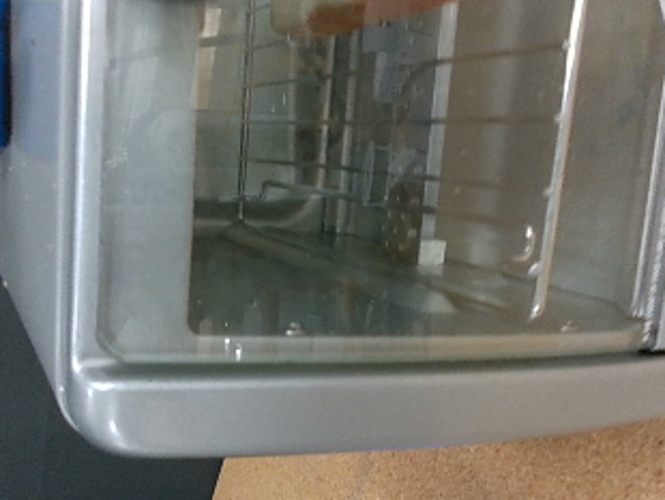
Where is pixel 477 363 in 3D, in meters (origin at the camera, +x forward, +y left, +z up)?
(0.165, -0.037, -0.029)

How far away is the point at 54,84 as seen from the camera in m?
0.145

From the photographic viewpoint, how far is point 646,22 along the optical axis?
18.1 cm

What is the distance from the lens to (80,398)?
14.1 centimetres

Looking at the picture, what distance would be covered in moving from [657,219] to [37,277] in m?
0.176

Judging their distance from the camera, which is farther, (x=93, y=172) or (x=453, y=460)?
(x=453, y=460)

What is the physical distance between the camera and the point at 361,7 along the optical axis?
21.9 cm

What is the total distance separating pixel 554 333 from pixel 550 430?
0.025 m

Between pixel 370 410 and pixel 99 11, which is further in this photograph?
pixel 370 410

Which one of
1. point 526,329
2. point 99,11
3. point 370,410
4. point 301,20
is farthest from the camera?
point 301,20

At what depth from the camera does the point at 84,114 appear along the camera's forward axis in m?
0.134

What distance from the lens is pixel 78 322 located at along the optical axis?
0.139 metres

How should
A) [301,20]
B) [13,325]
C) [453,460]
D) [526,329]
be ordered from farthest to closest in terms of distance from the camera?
[13,325] → [453,460] → [301,20] → [526,329]

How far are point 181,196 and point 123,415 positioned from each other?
0.047 m

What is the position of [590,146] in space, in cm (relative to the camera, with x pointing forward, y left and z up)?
(18.5, -7.3, 2.9)

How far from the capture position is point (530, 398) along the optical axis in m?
0.169

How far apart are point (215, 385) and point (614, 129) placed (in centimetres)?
13.2

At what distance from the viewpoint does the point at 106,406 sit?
0.138 m

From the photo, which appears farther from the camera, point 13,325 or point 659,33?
point 13,325

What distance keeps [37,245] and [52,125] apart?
4.1 centimetres

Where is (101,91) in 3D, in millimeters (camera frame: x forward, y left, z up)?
(133, 46, 32)

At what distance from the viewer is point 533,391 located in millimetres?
169
